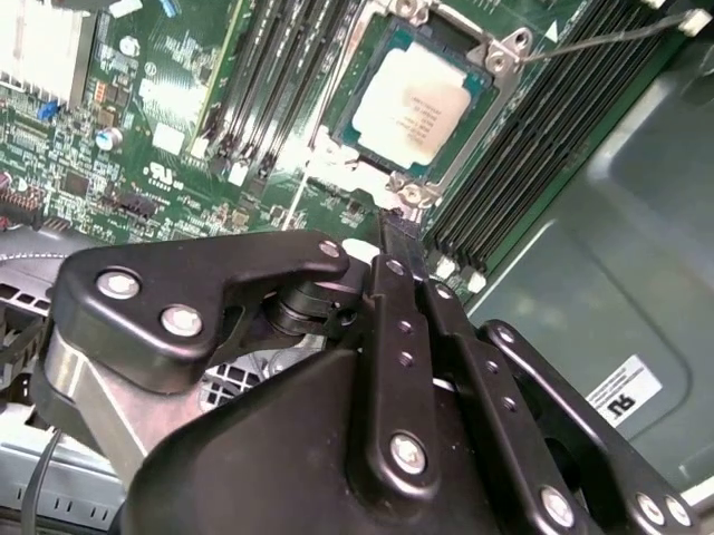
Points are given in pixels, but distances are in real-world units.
**Between the spot at x=302, y=190 and the spot at x=253, y=95, what's the distance? No need to be exact.**
5 cm.

**Using depth, how far is the spot at x=23, y=193 from the spot at x=329, y=133? No need to be exact.**
16 cm.

**Which has the lower depth value, the spot at x=123, y=407 or the spot at x=302, y=190?**
The spot at x=123, y=407.

**how far away is the spot at x=239, y=93 from the camera in this shot
No need to be exact.**
20 cm.

